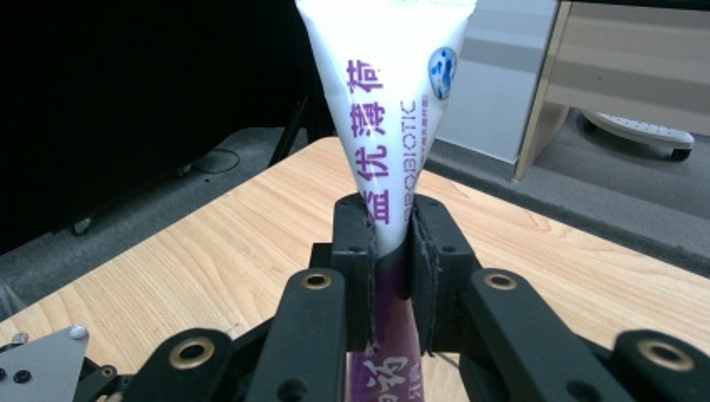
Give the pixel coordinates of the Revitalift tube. I can't answer that: there isn't a Revitalift tube in the photo.
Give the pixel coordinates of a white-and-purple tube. (385,92)
